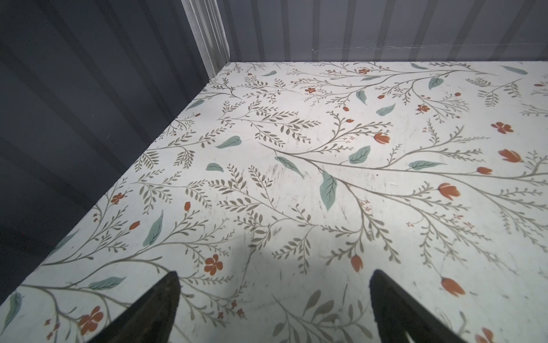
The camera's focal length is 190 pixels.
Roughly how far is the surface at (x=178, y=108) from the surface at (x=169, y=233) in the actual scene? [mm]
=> 268 millimetres.
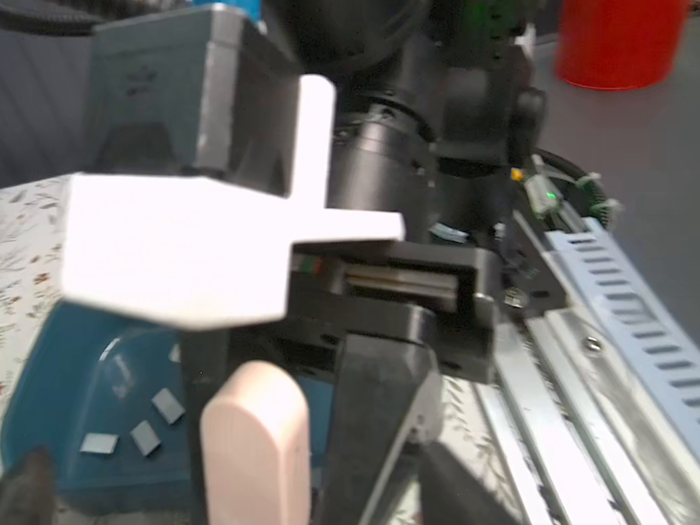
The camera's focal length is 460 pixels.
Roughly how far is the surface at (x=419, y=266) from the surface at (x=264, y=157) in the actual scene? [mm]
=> 72 millimetres.
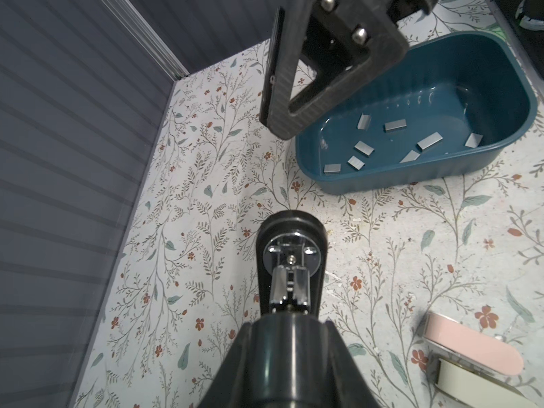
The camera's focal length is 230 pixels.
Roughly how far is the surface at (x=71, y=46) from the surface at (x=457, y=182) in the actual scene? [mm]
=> 751 millimetres.
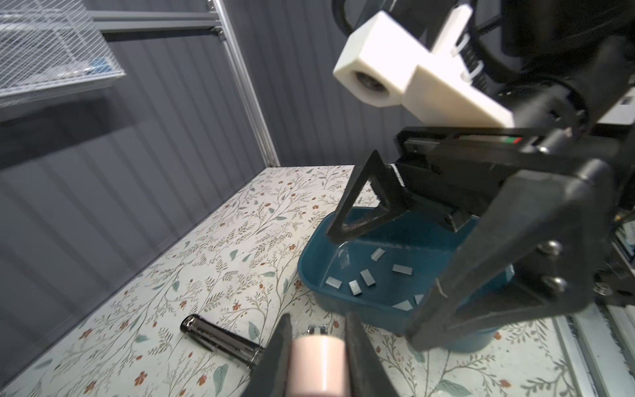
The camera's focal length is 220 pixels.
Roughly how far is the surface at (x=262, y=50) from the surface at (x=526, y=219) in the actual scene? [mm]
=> 799 millimetres.
